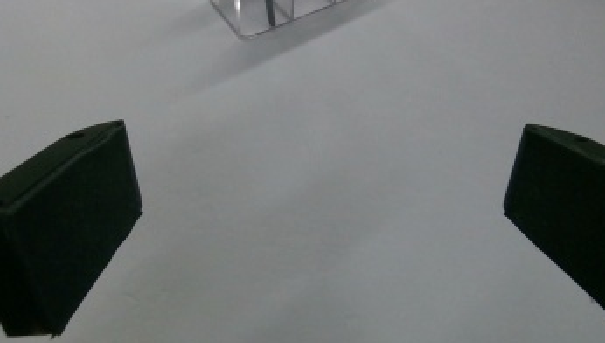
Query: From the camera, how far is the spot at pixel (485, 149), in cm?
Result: The camera is 24.4 cm from the spot at pixel (485, 149).
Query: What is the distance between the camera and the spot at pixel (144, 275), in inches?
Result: 7.5 in from the camera.
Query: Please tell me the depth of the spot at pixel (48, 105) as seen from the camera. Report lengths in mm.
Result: Somewhere near 238 mm.
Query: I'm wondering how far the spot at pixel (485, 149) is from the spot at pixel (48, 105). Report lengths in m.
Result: ~0.280 m
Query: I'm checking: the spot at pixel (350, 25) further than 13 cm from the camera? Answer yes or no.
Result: Yes
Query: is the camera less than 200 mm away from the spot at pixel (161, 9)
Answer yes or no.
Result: No
